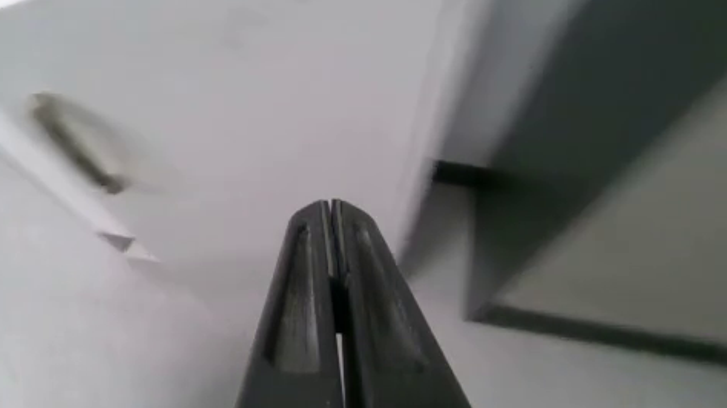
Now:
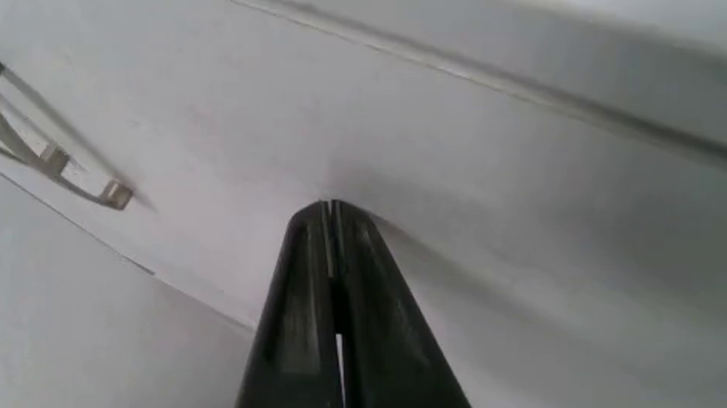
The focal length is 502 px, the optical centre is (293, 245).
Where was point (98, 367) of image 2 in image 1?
[93, 341]
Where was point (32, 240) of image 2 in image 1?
[7, 254]
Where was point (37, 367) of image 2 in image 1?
[37, 357]
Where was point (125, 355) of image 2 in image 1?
[114, 324]
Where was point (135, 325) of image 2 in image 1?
[118, 298]
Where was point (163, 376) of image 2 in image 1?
[152, 332]
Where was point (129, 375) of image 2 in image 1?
[122, 339]
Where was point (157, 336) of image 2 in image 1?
[138, 301]
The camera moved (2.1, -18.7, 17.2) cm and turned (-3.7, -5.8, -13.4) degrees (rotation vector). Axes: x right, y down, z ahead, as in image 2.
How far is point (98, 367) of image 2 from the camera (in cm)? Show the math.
Same point in image 1: (93, 341)
Lens distortion: small
Corrected for the turn = (93, 341) rotated by (3.7, 5.8, 13.4) degrees = (138, 264)
Shift in y = 264 − 367 = -103 px
Pixels from centre = 264 − 245 = 19 px
Depth = (focal length × move down − pixels from centre × move ahead) ÷ shift = (502 × (-18.7) − 19 × 17.2) ÷ (-103) = (-9387.4 − 326.8) ÷ (-103) = -9714.2 ÷ (-103) = 94.3 cm
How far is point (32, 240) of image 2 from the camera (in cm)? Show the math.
Same point in image 1: (7, 254)
Lens distortion: small
Corrected for the turn = (7, 254) rotated by (3.7, 5.8, 13.4) degrees = (78, 164)
Shift in y = 164 − 240 = -76 px
Pixels from centre = 164 − 245 = -81 px
Depth = (focal length × move down − pixels from centre × move ahead) ÷ shift = (502 × (-18.7) − (-81) × 17.2) ÷ (-76) = (-9387.4 − (-1393.2)) ÷ (-76) = -7994.2 ÷ (-76) = 105.2 cm
